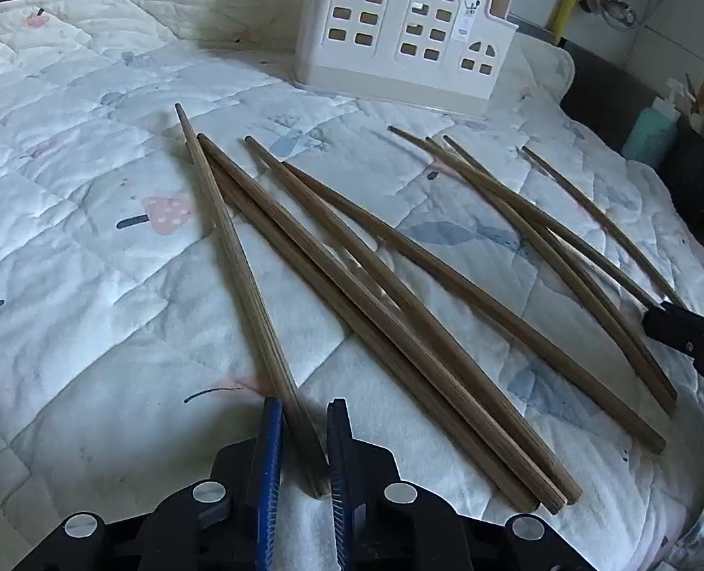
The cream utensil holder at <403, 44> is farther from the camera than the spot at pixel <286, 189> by 10 centimeters.
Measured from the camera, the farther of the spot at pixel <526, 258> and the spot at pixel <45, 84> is the spot at pixel <45, 84>.
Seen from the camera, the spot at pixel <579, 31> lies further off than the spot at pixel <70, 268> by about 36 centimeters.
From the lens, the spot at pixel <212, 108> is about 26 centimeters away.
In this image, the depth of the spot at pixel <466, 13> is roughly 29 centimeters.
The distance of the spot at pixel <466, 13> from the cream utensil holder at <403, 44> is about 7 centimeters.
